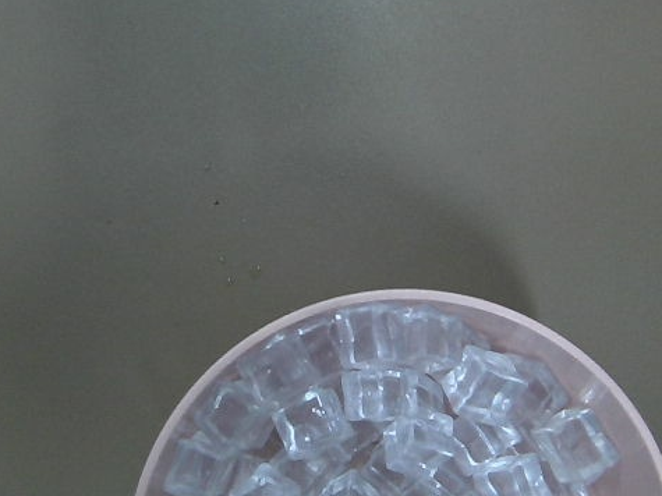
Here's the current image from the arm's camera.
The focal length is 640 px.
[request] Looking at this photo, is the surface at (152, 463) farther from the camera than the surface at (152, 289)?
[reply] No
[request] If I'm looking through this camera, how far away is the surface at (449, 121)? Use cm.
[reply] 33 cm
[request] Work out how much farther the surface at (641, 48) lies from the camera than the surface at (325, 333) does. Use cm.
[reply] 7 cm
[request] whether the surface at (406, 316) is farther from the viewer than the surface at (81, 173)
[reply] No
